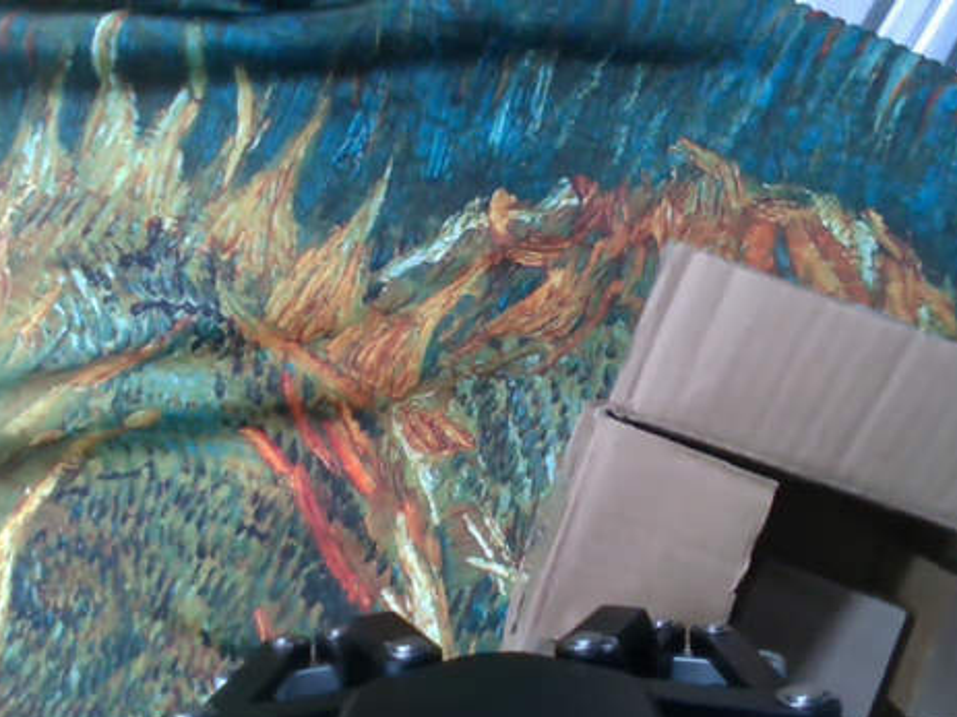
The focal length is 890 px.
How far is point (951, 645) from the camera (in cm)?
32.9
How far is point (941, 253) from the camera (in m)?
0.402
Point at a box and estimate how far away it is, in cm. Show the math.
Position in the image: (772, 372)
Edge pixels: (887, 505), (944, 339)
Size in the image = √((944 - 887)² + (505 - 339)²) = 176 px
Real size ≈ 5.2 cm
Depth = focal length · real size / size in the image = 890 · 5.2 / 176 = 26.3 cm
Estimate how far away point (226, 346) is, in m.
0.402
